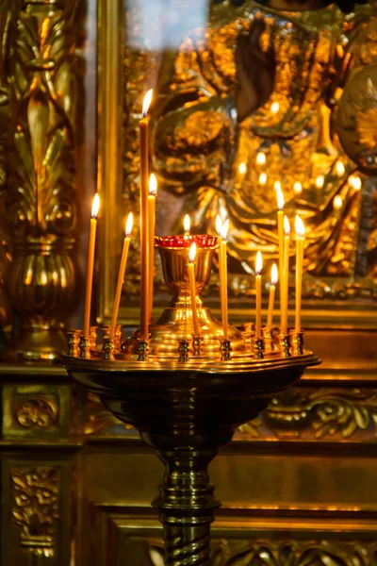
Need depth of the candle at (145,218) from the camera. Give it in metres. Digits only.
1.78

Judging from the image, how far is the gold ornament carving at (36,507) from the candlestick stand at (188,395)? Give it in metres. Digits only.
0.79

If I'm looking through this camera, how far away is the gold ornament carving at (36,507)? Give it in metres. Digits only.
2.46

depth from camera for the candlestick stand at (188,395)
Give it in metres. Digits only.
1.75

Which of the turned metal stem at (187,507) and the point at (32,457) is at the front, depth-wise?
turned metal stem at (187,507)

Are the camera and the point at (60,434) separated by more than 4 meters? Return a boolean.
False

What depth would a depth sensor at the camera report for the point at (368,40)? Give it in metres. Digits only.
2.50

